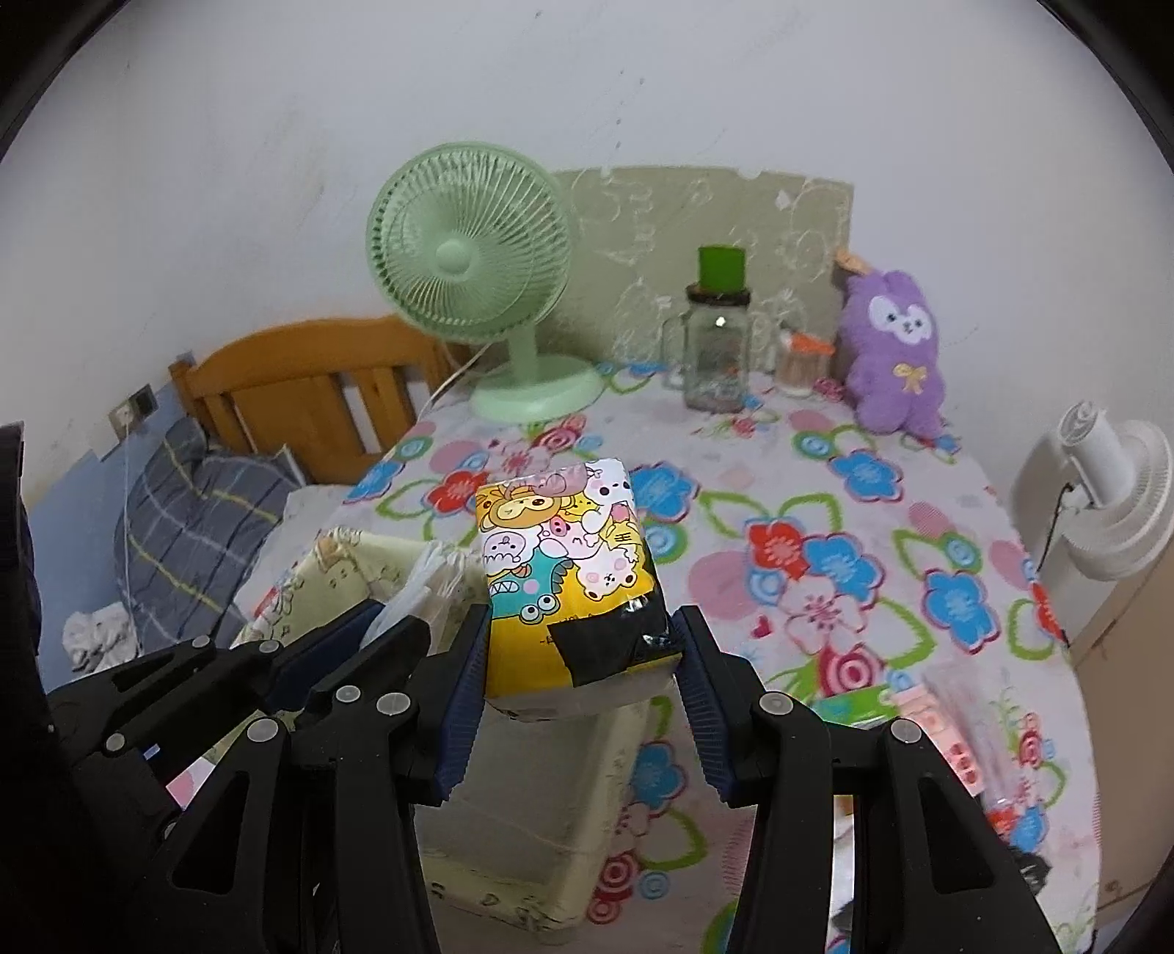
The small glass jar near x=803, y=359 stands 8.0 cm high.
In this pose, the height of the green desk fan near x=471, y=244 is 30.5 cm.
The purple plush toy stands 15.8 cm high.
